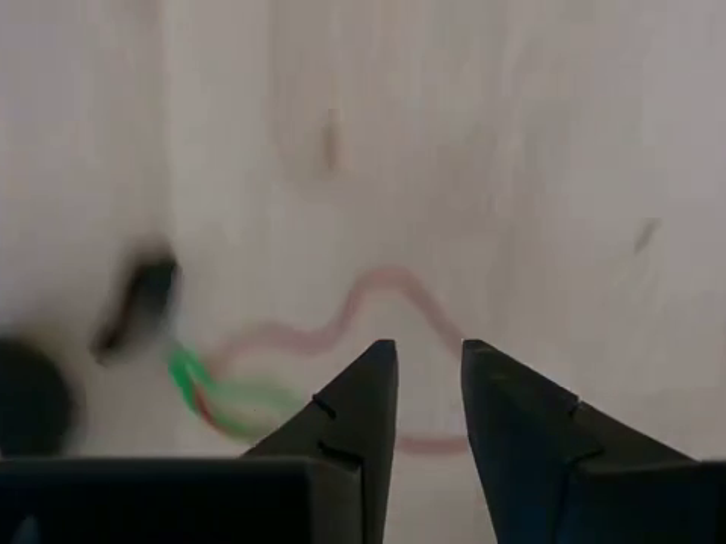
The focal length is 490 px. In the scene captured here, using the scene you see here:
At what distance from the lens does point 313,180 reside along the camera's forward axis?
8.40 inches

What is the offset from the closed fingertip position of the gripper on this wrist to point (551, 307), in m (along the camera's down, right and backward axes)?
(-0.004, 0.065, -0.093)

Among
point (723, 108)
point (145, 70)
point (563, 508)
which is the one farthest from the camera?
point (145, 70)

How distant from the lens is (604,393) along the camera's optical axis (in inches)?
7.95

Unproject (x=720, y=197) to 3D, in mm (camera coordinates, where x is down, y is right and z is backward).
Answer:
(-29, 139, -184)

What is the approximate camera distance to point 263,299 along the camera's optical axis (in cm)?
22.5

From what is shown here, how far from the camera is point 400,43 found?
0.654 ft

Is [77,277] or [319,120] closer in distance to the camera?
[319,120]

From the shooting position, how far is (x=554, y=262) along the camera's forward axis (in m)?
0.199

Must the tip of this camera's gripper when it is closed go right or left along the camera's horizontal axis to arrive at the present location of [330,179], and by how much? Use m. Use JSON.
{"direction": "left", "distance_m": 0.028}

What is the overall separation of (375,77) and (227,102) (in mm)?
66

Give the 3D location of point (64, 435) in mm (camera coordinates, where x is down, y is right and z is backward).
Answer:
(73, -133, -220)

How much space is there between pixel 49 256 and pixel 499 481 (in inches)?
9.59

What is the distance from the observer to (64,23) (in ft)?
0.740

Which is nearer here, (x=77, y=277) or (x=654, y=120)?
(x=654, y=120)

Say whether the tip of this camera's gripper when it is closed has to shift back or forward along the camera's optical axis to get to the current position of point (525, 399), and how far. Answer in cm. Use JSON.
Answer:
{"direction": "back", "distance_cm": 3.5}

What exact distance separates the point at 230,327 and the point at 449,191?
11.8 centimetres

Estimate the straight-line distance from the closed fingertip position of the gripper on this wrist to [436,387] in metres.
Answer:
0.112

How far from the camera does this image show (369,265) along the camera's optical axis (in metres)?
0.213

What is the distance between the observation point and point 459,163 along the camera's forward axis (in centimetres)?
20.1

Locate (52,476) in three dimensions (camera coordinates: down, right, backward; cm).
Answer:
(1.5, -2.2, -3.5)

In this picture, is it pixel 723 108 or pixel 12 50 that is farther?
pixel 12 50

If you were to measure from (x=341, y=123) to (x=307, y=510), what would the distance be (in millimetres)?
191

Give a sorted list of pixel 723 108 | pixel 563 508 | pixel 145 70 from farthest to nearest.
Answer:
pixel 145 70 > pixel 723 108 > pixel 563 508

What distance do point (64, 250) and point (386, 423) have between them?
0.223 meters

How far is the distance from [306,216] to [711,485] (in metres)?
0.192

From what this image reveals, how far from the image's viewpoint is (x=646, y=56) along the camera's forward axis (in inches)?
7.20
